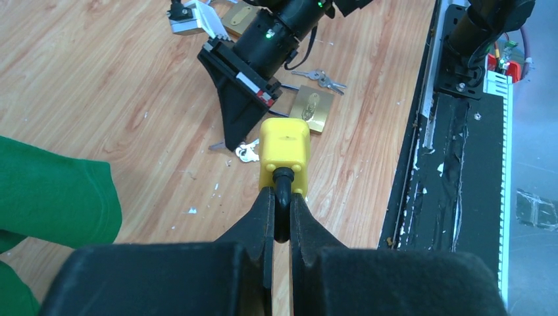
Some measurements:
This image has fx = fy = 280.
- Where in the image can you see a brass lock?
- column 313, row 108
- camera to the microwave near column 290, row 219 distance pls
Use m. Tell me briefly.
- I can't find the microwave in this picture.
